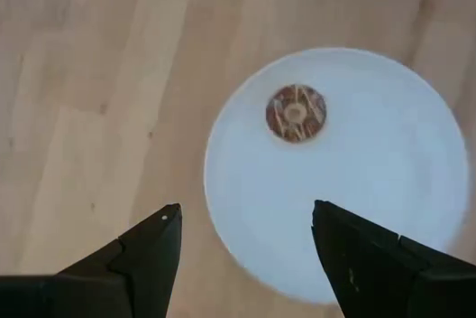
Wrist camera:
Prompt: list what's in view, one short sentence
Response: A white plate with a small brown ring-shaped treat on it, a light wooden table, and two black gripper fingers.

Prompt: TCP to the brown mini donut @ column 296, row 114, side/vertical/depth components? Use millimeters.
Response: Right by 54 millimeters, up by 7 millimeters, forward by 143 millimeters.

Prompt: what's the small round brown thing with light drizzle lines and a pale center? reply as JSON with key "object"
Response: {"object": "mini donut or donut-shaped cookie"}

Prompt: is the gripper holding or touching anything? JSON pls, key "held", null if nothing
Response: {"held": null}

